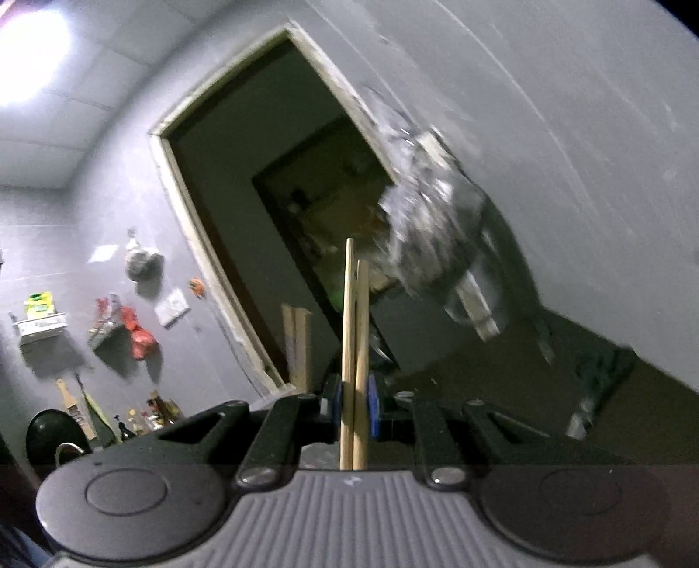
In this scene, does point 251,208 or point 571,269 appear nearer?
point 571,269

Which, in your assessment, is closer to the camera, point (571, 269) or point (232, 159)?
point (571, 269)

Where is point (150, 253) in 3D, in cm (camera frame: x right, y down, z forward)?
(-81.4, -20.3, 109.3)

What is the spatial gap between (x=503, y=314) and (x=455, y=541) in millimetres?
902

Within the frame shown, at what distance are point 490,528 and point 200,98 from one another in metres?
1.499

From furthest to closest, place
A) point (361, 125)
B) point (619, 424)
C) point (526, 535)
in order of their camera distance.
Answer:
point (361, 125) → point (619, 424) → point (526, 535)

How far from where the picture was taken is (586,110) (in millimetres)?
178

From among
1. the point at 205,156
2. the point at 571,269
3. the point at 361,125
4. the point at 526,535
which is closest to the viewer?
the point at 526,535

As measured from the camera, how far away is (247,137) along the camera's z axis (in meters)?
2.207

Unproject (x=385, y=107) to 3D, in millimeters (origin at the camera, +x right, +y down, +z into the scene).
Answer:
(89, -587, 838)

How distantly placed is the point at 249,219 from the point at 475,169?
207.9cm

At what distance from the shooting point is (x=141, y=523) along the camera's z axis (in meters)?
0.037

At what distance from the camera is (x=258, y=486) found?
0.175ft

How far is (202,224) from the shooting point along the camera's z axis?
3.770ft

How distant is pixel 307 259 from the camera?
237.3 centimetres

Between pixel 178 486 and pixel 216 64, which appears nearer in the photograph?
pixel 178 486

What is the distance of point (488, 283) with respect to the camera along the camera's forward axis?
0.852 metres

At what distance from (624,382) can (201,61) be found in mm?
1630

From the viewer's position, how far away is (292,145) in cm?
217.0

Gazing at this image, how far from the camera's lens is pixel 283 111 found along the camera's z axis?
2.092 m

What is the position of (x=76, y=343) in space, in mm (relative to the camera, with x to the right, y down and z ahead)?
(-1315, 181, 1104)

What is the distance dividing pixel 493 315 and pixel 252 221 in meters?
2.004

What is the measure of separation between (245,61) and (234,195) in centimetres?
145.5
